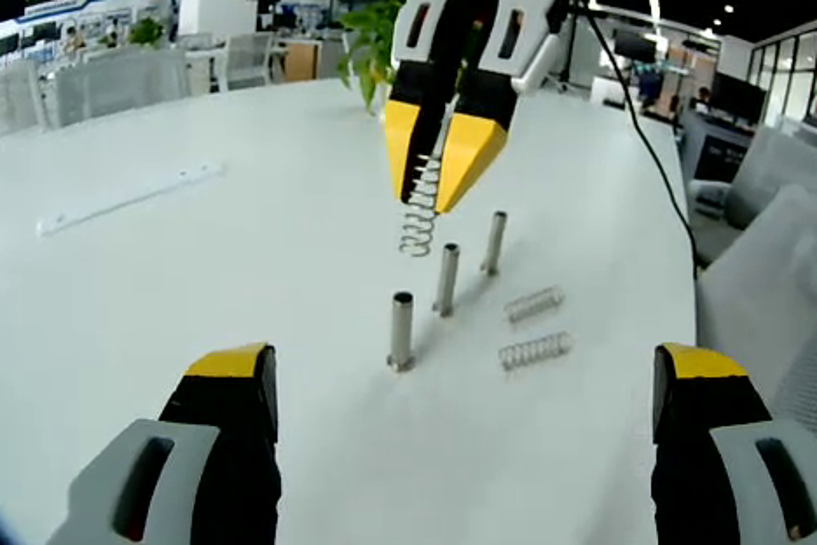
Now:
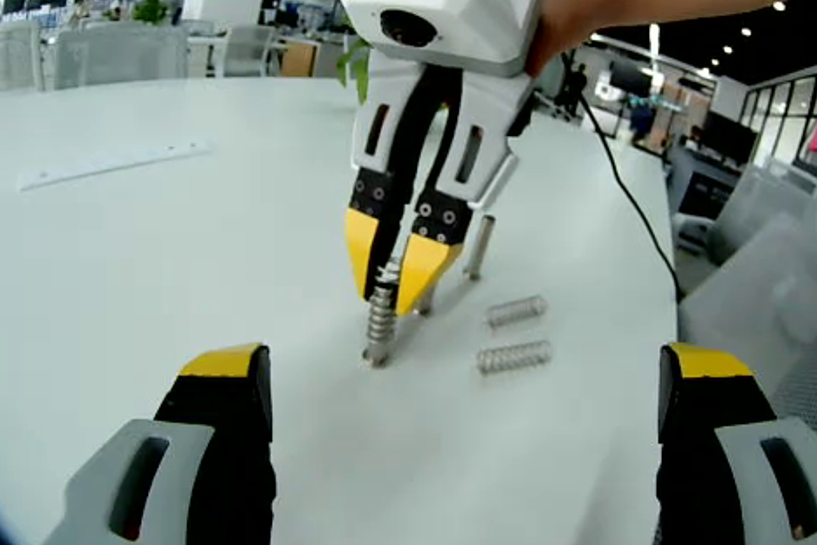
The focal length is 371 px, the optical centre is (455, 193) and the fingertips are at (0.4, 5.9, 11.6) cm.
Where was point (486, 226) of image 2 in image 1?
[499, 223]
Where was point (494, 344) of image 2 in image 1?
[515, 340]
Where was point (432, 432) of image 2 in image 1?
[454, 434]
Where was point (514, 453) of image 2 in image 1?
[536, 447]
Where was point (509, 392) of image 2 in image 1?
[530, 388]
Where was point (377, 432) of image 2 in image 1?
[404, 435]
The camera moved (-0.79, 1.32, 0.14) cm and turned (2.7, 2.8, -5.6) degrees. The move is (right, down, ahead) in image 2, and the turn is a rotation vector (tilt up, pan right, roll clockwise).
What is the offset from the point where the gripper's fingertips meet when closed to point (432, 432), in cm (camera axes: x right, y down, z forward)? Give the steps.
In image 1: (454, 434)
Lens distortion: too large to triangulate
Depth by eye ~ 16.7 cm
Right of the camera ~ -1.3 cm
Down from the camera ~ 12.7 cm
From the fingertips = (right, down, depth) - fingertips = (-1.3, 12.7, 16.7) - (0.4, 5.9, 11.6) = (-1.7, 6.8, 5.1) cm
Between the fingers? no
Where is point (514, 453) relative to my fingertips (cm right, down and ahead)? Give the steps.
In image 1: (536, 447)
Lens distortion: too large to triangulate
Depth by eye ~ 16.2 cm
Right of the camera ~ 3.1 cm
Down from the camera ~ 14.0 cm
From the fingertips = (right, down, depth) - fingertips = (3.1, 14.0, 16.2) - (0.4, 5.9, 11.6) = (2.7, 8.1, 4.6) cm
Between the fingers? no
